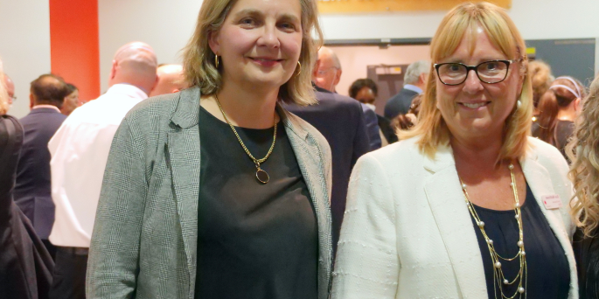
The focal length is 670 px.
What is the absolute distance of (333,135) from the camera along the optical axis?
10.4ft

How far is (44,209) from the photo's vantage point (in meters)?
4.42

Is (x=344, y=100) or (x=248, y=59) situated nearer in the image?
(x=248, y=59)

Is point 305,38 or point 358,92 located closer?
point 305,38

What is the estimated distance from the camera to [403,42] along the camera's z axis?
734 centimetres

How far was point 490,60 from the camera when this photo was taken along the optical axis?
1.66m

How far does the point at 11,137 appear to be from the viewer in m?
3.07

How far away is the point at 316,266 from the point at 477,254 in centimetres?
39

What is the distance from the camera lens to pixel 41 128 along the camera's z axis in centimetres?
452

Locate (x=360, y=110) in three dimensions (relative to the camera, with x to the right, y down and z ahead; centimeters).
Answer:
(30, -19, 326)

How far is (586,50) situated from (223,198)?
21.3ft

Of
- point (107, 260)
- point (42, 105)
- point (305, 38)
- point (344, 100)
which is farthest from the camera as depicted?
point (42, 105)

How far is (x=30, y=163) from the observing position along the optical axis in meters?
4.43

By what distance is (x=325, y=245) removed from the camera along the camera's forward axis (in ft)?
5.48

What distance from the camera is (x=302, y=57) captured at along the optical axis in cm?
189

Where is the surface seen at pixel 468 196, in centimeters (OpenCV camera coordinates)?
(43, 12, 171)

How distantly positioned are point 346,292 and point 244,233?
29cm

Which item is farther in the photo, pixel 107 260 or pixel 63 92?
pixel 63 92

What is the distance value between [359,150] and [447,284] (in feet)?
5.85

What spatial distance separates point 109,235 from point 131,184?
0.40ft

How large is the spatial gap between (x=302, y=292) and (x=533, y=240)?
0.58 m

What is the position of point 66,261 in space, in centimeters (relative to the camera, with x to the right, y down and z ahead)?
(-114, 55, 328)

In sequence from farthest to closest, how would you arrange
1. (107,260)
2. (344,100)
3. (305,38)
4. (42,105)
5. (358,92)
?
1. (358,92)
2. (42,105)
3. (344,100)
4. (305,38)
5. (107,260)
